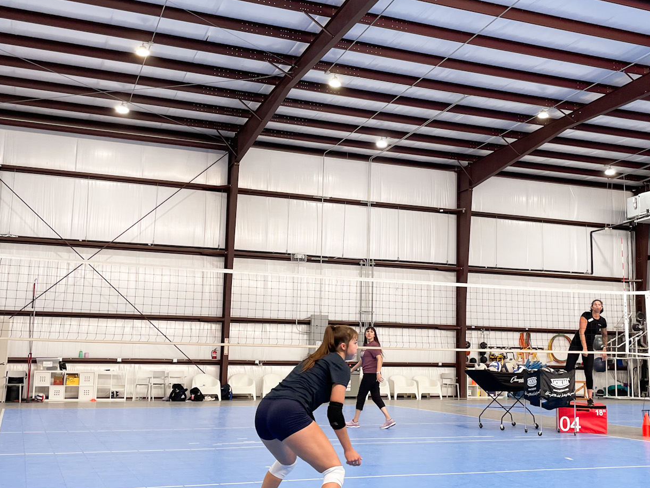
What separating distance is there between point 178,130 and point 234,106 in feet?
6.35

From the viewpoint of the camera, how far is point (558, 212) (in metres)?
21.9

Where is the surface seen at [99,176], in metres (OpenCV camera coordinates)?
(-5.40, -1.62, 18.20)

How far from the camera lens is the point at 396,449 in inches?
333

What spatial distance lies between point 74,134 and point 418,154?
8.83m

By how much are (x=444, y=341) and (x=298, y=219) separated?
5266 mm

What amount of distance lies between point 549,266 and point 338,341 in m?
18.4

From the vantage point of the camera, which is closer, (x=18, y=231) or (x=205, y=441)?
(x=205, y=441)

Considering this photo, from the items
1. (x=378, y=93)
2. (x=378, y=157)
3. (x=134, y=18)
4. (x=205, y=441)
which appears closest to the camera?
(x=205, y=441)

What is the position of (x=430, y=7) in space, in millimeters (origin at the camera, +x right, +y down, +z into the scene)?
(1857, -4148, 12833)

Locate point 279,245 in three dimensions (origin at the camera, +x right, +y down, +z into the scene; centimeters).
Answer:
(-116, 3, 1927)

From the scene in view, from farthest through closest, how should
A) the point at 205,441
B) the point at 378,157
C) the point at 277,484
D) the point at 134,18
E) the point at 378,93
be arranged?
the point at 378,157
the point at 378,93
the point at 134,18
the point at 205,441
the point at 277,484

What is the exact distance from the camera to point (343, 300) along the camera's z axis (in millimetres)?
19515

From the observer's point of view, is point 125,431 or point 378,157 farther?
point 378,157

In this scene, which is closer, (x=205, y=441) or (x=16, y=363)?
(x=205, y=441)

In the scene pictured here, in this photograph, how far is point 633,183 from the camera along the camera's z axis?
22391 mm

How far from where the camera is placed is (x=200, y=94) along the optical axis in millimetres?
16903

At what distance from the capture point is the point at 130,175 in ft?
60.8

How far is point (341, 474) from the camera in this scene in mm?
4167

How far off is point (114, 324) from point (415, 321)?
773 centimetres

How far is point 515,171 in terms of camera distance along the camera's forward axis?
21.5 metres

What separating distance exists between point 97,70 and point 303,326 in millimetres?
7817

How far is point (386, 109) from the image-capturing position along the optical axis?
687 inches
